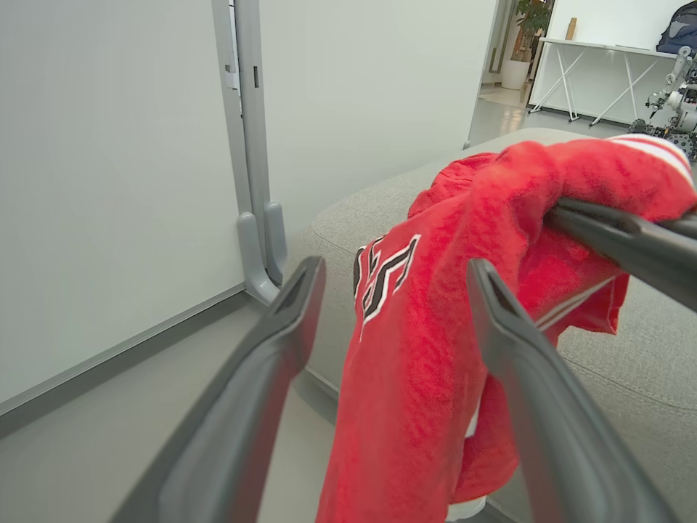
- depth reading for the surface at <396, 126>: 97 centimetres
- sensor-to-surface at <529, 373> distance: 7 centimetres
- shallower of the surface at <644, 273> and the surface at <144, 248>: The surface at <644, 273>
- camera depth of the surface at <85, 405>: 61 centimetres
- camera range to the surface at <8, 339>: 50 centimetres
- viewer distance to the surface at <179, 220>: 62 centimetres
